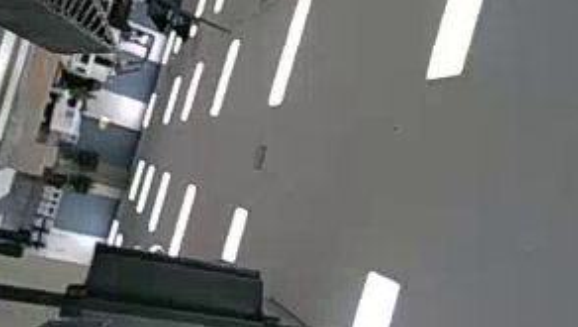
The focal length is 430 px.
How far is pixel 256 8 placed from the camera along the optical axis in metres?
5.881

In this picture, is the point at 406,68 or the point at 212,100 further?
the point at 212,100

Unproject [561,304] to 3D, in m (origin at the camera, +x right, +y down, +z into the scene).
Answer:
(0.975, 0.506, 1.530)

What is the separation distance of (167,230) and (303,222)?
4.143m

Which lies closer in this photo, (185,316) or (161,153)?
(185,316)

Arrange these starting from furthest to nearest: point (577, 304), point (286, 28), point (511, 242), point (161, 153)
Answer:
point (161, 153) > point (286, 28) > point (511, 242) > point (577, 304)

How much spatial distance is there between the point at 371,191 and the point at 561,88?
1.162 metres

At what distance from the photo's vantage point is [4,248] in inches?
75.91

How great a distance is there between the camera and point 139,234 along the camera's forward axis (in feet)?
27.616

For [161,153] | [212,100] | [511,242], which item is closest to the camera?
[511,242]

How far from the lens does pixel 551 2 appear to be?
77.20 inches

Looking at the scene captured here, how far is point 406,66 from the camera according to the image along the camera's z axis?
8.896ft

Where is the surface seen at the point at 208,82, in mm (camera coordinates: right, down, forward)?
(-1330, -1333, 7107)

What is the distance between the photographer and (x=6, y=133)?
5247 mm

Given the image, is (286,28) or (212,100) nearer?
(286,28)

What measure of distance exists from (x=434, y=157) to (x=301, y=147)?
4.920ft

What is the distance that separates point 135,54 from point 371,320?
911.0 centimetres

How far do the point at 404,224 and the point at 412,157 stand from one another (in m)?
0.385

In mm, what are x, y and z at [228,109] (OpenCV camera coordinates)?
(-808, -705, 5716)

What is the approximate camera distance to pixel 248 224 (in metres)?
4.115

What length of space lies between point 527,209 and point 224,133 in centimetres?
428.5

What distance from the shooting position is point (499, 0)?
7.277 feet

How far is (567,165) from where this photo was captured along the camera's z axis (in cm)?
167.1
